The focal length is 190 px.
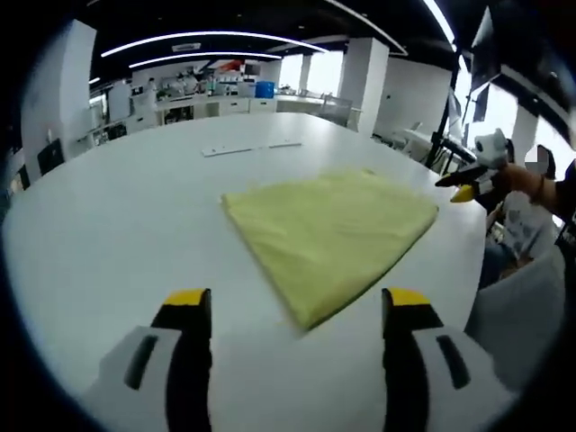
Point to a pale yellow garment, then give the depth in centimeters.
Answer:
(329,235), 25.3 centimeters

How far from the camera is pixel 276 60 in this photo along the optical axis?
5.367 meters

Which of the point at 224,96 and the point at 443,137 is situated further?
the point at 224,96

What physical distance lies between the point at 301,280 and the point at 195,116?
15.173ft

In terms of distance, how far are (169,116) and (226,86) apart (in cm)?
185.6

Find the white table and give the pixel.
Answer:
(125, 216)

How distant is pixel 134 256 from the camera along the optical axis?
6.91 inches

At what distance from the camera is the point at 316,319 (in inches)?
6.26

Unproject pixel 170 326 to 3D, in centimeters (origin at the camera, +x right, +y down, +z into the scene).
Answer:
(-5.7, 5.1, 6.3)

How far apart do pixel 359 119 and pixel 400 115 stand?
1.290m

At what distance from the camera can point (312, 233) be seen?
252 mm

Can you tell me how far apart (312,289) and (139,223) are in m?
0.262

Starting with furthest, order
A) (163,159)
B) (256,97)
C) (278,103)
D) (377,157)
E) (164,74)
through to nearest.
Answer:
(164,74), (278,103), (256,97), (377,157), (163,159)

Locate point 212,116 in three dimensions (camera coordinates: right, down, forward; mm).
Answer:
(-1075, -1279, 2113)

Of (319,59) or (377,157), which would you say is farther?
(319,59)

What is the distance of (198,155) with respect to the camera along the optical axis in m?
0.430

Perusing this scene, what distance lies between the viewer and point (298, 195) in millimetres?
318

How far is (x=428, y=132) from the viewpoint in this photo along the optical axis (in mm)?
3432

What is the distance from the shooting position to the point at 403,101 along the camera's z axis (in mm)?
3632
